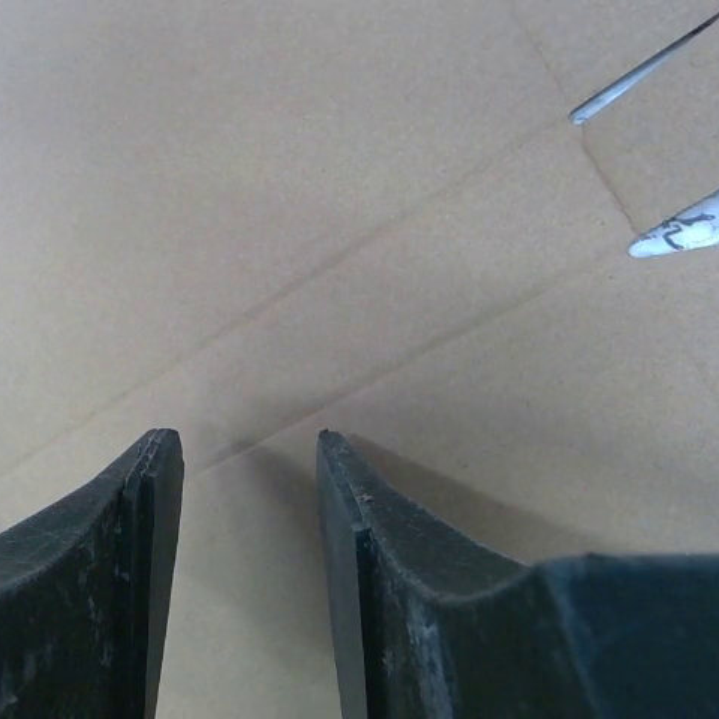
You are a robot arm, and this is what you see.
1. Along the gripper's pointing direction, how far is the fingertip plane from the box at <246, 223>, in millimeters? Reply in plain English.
Depth-wise, along the approach, the box at <246, 223> lies in front of the fingers by 54 millimeters.
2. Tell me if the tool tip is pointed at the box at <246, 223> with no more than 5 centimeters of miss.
yes
